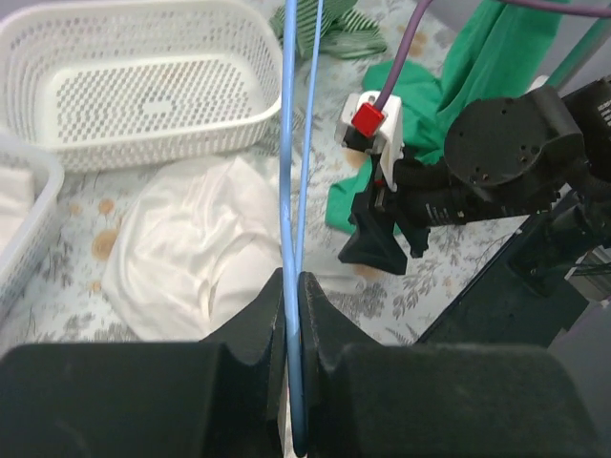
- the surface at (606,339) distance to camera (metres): 0.50
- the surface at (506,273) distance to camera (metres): 0.52
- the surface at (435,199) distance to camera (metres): 0.31
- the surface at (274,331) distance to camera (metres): 0.09
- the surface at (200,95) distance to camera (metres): 0.57
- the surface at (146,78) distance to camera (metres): 0.56
